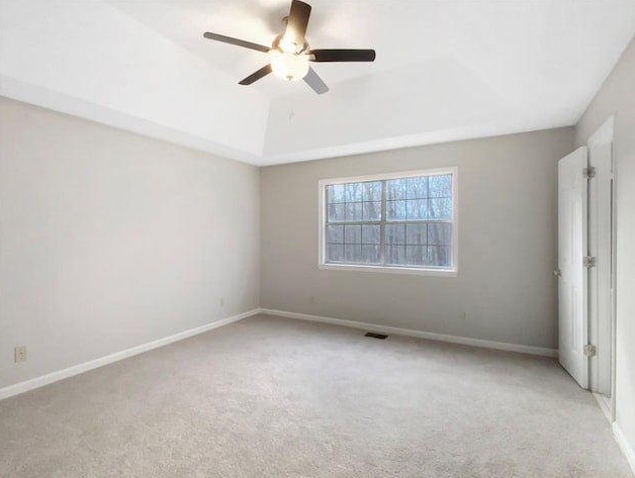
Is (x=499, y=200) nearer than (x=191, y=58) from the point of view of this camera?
No

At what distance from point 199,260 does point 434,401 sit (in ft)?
11.0

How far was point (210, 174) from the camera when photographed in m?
4.65

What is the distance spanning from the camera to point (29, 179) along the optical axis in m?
2.87

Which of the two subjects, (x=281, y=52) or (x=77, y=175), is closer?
(x=281, y=52)

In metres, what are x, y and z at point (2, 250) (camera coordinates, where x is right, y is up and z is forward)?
(-2.60, -0.09, 2.72)

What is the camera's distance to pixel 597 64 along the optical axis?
7.37 feet

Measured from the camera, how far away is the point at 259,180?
5563mm

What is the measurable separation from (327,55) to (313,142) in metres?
2.04

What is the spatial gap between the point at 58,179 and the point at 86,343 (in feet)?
5.29

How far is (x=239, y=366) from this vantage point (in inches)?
131

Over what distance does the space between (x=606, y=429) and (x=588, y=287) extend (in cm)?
110

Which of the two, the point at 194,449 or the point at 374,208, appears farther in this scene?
the point at 374,208

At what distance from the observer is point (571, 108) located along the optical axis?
2.97m

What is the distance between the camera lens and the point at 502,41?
7.53 ft

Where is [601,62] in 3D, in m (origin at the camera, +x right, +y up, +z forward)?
(1.93, 1.20, 2.22)

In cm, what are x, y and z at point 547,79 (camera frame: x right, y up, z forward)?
(179, 124, 253)

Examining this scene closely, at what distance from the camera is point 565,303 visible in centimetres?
317

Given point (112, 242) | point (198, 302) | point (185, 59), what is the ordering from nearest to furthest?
point (185, 59) < point (112, 242) < point (198, 302)

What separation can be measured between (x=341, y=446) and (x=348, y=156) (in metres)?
3.72

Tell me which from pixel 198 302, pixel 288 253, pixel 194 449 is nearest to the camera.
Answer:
pixel 194 449

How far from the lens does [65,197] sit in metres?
3.11

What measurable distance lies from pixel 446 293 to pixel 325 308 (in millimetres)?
1793
